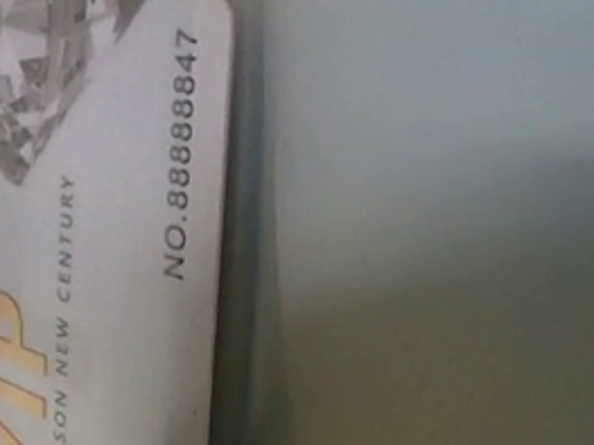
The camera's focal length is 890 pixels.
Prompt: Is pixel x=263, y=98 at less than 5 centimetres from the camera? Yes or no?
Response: no

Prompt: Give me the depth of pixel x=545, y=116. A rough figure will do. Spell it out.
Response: seven centimetres

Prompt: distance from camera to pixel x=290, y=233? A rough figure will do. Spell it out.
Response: nine centimetres

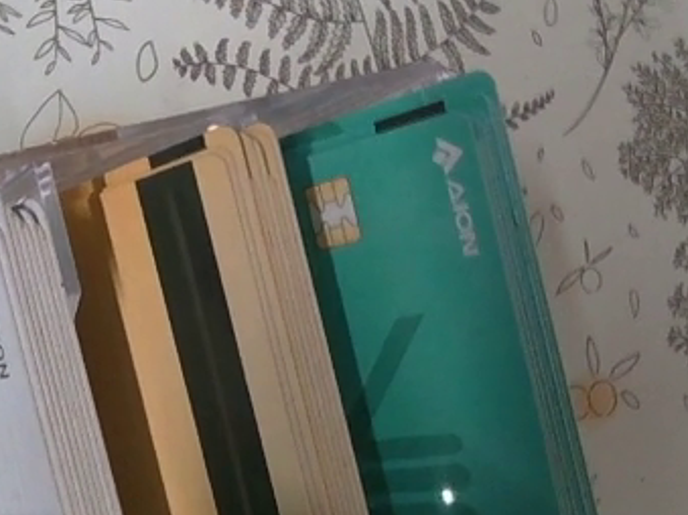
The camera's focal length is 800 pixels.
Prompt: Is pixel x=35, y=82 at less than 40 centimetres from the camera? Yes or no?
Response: yes

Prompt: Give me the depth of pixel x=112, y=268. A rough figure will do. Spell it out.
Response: thirteen centimetres

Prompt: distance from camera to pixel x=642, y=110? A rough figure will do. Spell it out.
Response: twenty-three centimetres

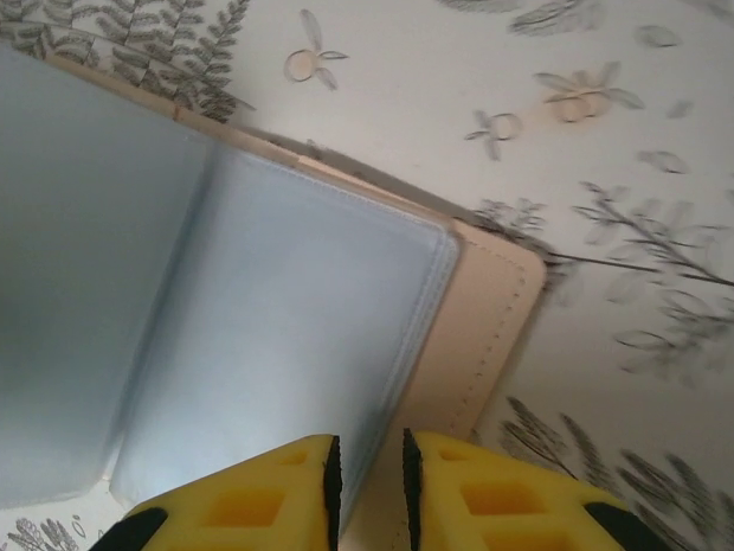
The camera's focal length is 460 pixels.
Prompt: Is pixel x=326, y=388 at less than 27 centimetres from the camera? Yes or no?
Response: yes

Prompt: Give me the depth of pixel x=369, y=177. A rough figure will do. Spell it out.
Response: eleven centimetres

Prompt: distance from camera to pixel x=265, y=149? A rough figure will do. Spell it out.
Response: twelve centimetres

